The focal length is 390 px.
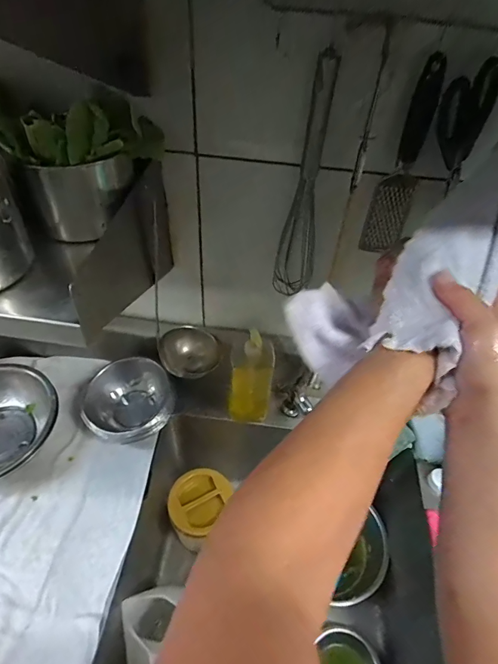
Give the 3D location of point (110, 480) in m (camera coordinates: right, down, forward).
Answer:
(-0.253, 0.271, 0.722)

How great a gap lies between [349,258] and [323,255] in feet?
0.131

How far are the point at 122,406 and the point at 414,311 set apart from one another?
2.032 ft

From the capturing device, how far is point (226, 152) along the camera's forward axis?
0.549m

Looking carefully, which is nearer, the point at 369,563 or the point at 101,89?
the point at 101,89

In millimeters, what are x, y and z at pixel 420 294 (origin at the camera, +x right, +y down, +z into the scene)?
(158, -35, 364)

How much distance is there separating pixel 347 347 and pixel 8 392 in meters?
0.664

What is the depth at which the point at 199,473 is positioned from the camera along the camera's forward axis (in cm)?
88.5

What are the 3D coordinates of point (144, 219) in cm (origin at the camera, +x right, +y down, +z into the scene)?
(-14.3, -15.3, 53.8)

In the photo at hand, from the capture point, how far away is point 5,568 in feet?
2.017

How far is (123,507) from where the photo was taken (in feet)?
2.262

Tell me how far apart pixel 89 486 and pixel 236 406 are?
11.92 inches

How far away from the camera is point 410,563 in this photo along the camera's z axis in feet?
2.705

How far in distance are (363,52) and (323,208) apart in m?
0.183

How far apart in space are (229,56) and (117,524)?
2.333 ft

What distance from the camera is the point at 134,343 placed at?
2.680 ft

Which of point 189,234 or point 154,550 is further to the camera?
point 154,550

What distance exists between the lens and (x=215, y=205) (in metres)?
0.760

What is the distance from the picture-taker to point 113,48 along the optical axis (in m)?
0.485

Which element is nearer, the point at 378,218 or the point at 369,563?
the point at 378,218

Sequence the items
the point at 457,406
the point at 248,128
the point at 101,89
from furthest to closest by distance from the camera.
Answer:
the point at 248,128 → the point at 101,89 → the point at 457,406

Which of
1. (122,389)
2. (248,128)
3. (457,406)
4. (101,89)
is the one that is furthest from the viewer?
(122,389)

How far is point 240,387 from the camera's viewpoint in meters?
0.775
